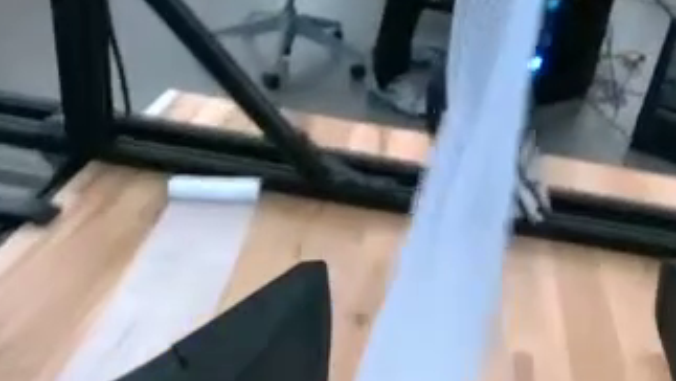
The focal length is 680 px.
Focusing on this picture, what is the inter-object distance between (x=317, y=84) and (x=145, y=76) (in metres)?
0.597

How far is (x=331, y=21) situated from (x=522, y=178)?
7.767 ft

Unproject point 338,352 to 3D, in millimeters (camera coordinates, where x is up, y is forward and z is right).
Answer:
(-115, 488, 2)

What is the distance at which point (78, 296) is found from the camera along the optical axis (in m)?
0.519

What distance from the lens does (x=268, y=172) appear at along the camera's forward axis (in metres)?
0.661

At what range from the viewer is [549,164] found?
76.3 cm

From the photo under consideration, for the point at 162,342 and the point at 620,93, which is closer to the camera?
the point at 162,342

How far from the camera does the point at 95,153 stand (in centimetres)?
68.4

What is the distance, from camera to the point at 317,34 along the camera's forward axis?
2.817 metres

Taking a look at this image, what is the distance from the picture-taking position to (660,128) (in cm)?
235.4

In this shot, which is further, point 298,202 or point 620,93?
point 620,93

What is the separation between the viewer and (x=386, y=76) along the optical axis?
252.7 cm

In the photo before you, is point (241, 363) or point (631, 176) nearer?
point (241, 363)

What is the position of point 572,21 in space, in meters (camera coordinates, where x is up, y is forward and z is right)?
(0.662, 2.549, 0.920)

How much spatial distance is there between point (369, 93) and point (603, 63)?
1.285 metres

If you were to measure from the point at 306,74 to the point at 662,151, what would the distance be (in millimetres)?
1377

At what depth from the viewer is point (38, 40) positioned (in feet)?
8.691

